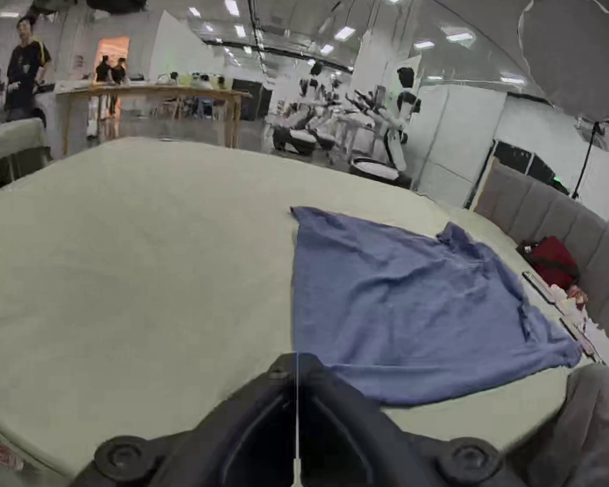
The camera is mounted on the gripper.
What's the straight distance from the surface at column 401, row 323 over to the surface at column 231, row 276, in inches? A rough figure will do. Roughly 9in.
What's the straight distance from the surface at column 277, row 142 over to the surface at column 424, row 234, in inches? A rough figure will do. Roughly 134in.
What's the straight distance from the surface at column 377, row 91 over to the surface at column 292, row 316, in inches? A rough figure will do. Roughly 244in.
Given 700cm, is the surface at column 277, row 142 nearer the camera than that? Yes
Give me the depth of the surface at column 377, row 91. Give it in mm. I'd estimate 4964mm.
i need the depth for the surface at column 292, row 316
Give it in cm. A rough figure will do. I'd say 28cm.
